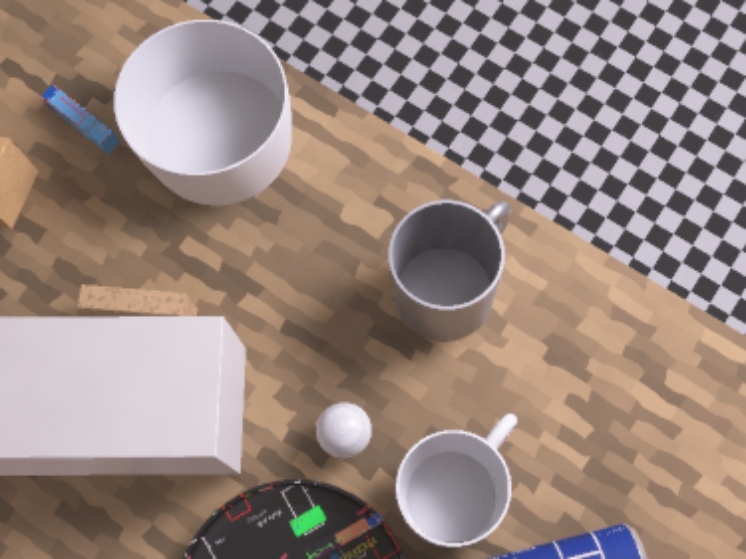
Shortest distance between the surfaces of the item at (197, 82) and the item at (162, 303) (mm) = 81
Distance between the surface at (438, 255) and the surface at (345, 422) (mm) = 156
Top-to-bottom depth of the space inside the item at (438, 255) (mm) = 87
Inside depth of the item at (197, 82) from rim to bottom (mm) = 63
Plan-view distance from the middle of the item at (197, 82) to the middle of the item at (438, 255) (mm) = 222
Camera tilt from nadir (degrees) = 18
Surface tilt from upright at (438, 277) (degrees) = 90
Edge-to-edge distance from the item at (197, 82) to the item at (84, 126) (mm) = 20
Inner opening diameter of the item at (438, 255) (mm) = 75
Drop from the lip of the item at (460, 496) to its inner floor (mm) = 62
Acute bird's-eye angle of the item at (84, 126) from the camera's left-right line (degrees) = 40
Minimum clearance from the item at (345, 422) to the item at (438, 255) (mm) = 73
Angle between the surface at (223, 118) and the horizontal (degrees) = 0
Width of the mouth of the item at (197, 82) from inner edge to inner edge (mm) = 124
